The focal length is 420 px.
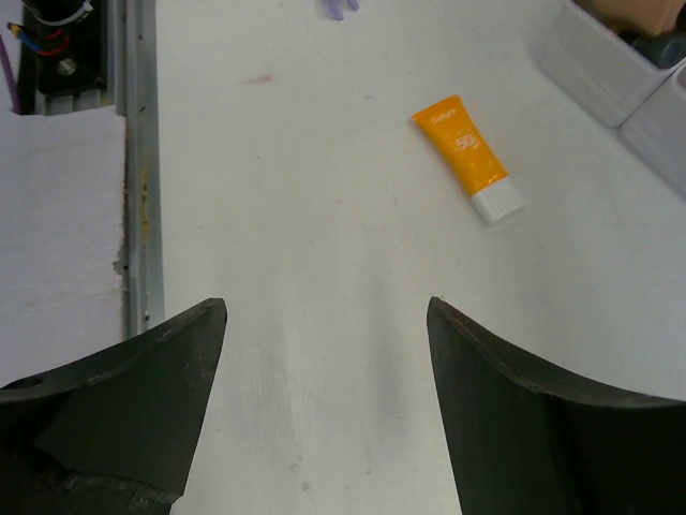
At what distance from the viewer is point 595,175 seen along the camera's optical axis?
34.2cm

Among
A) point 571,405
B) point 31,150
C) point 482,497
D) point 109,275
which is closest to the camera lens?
point 571,405

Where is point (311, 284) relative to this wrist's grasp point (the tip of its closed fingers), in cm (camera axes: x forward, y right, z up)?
(19.9, -2.0, -0.1)

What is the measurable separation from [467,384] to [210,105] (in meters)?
0.382

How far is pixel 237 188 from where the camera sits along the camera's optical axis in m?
0.377

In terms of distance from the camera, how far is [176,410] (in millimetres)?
107

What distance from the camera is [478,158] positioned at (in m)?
0.336

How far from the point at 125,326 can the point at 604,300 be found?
0.390 meters

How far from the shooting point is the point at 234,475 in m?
0.320

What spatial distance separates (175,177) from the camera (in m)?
0.387

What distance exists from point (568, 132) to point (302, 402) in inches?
12.35

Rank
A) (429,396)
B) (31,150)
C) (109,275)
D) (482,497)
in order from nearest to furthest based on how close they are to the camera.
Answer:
(482,497) → (429,396) → (109,275) → (31,150)

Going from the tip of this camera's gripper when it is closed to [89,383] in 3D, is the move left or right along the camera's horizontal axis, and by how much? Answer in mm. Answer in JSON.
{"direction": "left", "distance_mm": 40}

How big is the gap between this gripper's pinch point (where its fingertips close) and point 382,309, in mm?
192

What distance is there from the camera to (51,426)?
0.201 ft

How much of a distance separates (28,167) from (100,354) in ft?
1.385

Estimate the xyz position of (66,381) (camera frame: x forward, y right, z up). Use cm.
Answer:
(7.6, -5.1, -2.2)

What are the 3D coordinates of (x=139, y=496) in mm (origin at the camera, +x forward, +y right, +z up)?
(88, -43, -50)

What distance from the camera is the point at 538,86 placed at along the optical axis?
0.366m

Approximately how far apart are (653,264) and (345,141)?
0.876 ft

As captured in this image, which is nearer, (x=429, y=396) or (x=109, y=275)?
(x=429, y=396)

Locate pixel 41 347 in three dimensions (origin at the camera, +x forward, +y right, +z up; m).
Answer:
(0.362, -0.263, -0.073)

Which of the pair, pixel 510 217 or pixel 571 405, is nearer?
pixel 571 405

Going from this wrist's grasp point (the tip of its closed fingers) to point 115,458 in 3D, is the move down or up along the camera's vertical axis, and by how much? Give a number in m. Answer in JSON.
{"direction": "down", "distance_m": 0.020}

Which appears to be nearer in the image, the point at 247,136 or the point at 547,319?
the point at 547,319

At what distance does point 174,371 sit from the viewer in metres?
0.105

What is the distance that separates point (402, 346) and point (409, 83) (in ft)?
0.772
